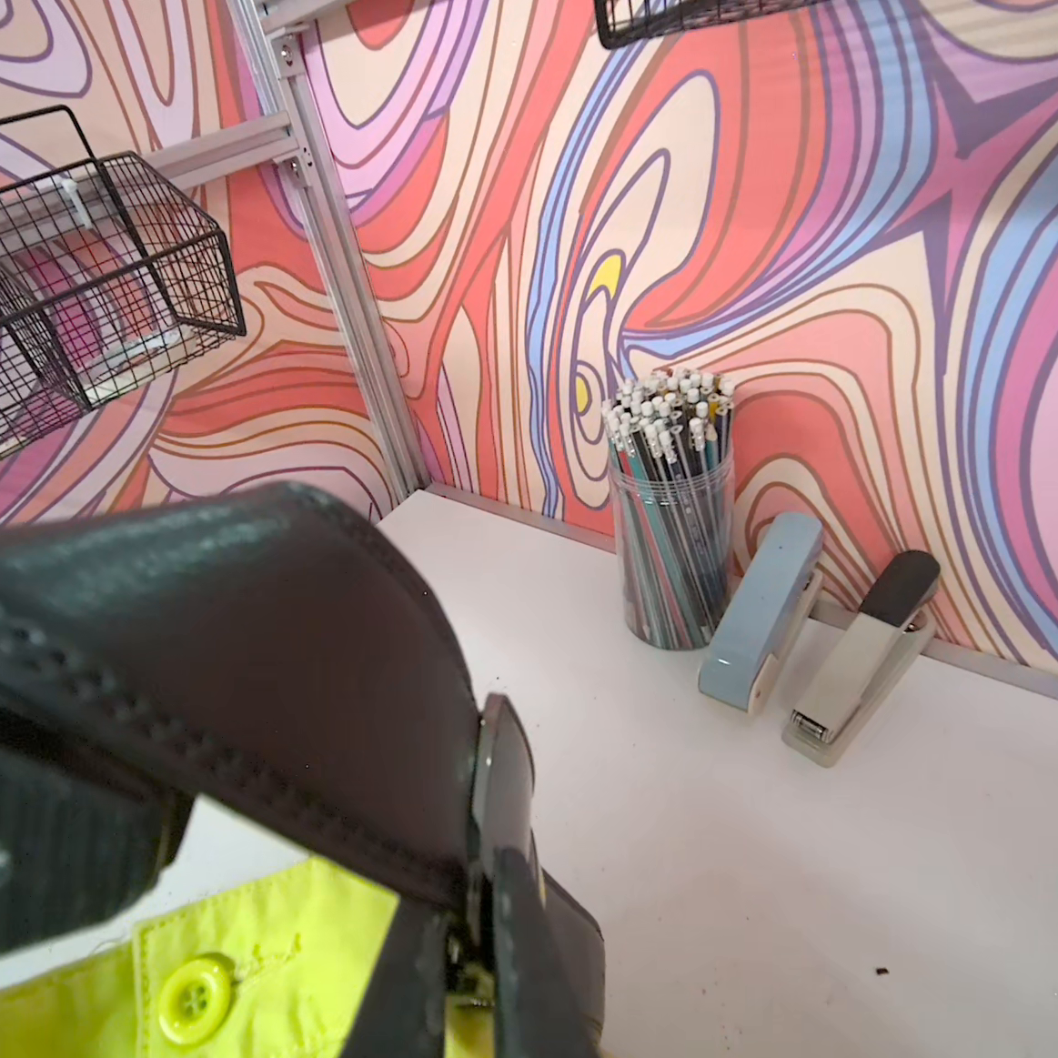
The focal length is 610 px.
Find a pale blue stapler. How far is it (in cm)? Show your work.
Pixel: (780, 586)
Edge pixels: (723, 700), (814, 517)
Apparent size = √((814 - 723)² + (700 - 517)²) = 204 px
True size ≈ 15.1 cm
Distance = focal length · true size / apparent size = 610 · 15.1 / 204 = 45.2 cm
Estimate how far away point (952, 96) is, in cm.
31.5
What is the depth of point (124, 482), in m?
0.56
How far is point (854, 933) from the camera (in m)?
0.33
